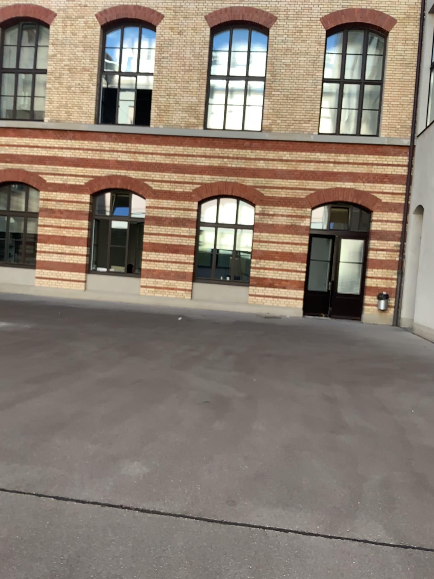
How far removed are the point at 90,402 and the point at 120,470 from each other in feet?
5.07

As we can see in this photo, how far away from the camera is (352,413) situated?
4668 mm

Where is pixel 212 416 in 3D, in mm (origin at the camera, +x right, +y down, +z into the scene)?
(-48, 1132, 4285)

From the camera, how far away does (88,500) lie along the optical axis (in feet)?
8.50

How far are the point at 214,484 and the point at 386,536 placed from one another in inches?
39.1

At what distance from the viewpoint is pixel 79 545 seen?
220 cm

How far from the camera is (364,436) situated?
4.05 metres

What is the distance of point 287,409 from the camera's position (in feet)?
15.2

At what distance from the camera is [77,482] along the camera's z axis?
9.20 feet

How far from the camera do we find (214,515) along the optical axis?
2.55 metres

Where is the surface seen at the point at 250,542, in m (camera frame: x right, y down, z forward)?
(0.16, 1.23, 2.34)

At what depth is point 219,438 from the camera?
3.73 m

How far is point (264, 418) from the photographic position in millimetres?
4332

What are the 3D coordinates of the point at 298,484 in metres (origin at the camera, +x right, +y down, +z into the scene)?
(0.50, 1.22, 3.01)
